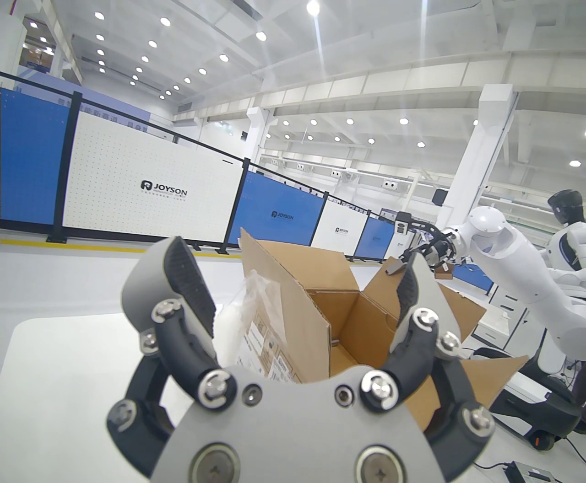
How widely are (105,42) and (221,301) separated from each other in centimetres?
1291.5

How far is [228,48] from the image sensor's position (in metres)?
8.767

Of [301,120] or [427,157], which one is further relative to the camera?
[301,120]

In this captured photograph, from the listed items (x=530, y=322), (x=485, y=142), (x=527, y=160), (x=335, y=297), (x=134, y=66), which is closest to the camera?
(x=335, y=297)

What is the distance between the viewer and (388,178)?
9157 mm

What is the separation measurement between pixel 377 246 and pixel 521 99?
6.347 m

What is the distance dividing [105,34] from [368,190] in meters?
12.645

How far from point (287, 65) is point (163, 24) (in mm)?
5230

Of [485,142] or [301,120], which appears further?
[301,120]

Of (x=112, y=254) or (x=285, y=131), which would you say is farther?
(x=285, y=131)

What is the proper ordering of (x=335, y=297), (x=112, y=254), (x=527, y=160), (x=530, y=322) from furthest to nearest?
1. (x=527, y=160)
2. (x=530, y=322)
3. (x=112, y=254)
4. (x=335, y=297)

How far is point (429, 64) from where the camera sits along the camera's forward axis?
675.9 cm

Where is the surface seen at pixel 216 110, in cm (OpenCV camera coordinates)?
(-417.6, -657.2, 1071.6)

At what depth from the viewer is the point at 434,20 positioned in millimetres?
5644

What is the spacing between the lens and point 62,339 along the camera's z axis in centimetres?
34.2

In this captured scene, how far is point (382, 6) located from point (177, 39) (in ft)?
27.207

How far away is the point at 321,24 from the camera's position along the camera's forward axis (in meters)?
7.047

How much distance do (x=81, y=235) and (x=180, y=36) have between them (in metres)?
11.316

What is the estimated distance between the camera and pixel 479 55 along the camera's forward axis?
5.850 m

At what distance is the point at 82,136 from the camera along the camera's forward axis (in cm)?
158.2

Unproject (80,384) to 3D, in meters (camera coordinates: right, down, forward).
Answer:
(-0.319, 0.209, 0.290)

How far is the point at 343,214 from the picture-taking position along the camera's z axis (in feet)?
12.629

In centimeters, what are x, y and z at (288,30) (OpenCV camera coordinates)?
(-42.1, -775.2, 762.1)
